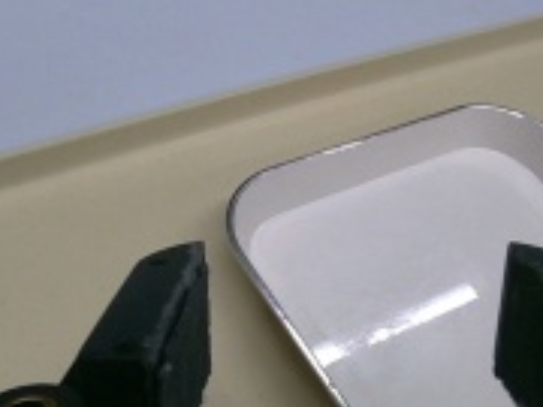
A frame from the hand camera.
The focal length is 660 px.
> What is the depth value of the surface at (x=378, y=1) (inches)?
14.9 inches, roughly.
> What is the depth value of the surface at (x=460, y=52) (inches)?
13.1 inches, roughly.
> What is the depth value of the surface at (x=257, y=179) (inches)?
9.3 inches, roughly.
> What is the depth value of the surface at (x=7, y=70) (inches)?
11.7 inches, roughly.
